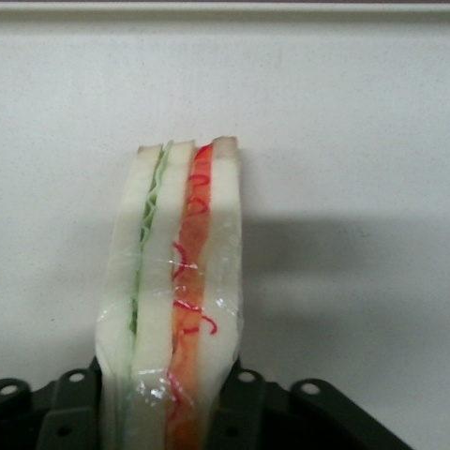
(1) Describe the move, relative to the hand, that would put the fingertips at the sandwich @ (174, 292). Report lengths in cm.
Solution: 0.3 centimetres to the right, 3.8 centimetres up and 3.7 centimetres back
